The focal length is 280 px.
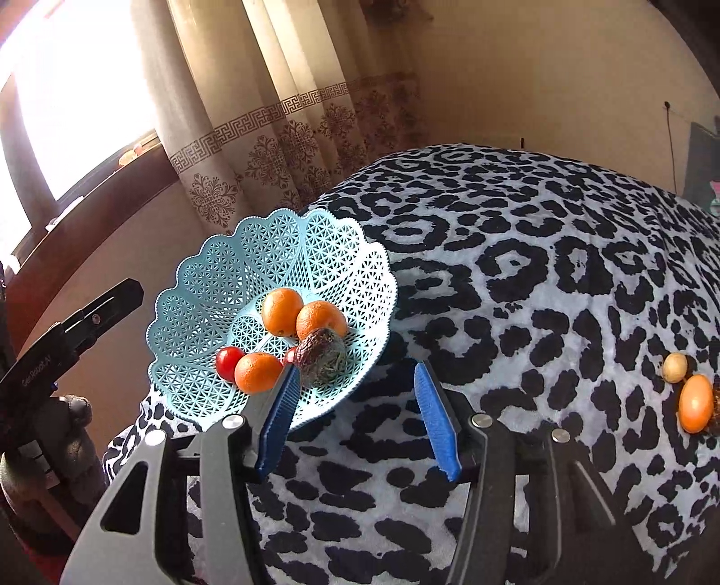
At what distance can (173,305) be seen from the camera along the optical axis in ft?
0.73

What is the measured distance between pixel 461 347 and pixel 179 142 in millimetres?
638

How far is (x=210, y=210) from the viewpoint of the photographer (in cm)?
56.0

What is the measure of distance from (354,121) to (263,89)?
1.560 feet

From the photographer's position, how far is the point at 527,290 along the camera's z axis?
0.20 metres

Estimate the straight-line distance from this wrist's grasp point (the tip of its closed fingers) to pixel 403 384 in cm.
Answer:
6.9

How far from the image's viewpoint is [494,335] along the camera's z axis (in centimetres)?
18.9

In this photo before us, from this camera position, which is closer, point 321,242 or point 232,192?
point 321,242

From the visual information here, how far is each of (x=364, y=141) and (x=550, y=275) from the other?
100.5cm

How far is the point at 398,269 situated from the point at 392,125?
1.20 metres

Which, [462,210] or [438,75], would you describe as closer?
[462,210]

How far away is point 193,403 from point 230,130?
60.9cm

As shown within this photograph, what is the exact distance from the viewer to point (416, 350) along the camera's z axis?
202 millimetres

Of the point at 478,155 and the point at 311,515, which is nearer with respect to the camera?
the point at 311,515

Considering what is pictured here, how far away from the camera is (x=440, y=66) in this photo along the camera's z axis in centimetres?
107.1

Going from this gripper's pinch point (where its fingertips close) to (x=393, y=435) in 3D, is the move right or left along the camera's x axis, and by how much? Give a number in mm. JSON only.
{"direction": "right", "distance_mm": 22}

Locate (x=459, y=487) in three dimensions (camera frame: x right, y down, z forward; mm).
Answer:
(60, 113, 128)

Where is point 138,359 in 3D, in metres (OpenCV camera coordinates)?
(-0.545, 0.155, 0.518)

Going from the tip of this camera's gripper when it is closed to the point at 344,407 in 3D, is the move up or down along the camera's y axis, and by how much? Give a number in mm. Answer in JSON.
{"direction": "down", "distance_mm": 42}

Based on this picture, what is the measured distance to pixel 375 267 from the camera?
0.721 ft

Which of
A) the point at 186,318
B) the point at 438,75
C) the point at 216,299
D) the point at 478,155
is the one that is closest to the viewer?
the point at 186,318

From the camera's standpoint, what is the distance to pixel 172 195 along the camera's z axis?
528 millimetres

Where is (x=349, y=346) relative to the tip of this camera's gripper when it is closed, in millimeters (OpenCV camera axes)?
(-7, 1, 79)

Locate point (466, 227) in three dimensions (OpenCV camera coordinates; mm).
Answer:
(116, -74, 275)

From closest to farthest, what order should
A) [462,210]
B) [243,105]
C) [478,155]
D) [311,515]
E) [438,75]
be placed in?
[311,515] → [462,210] → [478,155] → [243,105] → [438,75]

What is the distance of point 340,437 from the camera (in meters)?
0.17

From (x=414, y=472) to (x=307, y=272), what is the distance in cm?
20.4
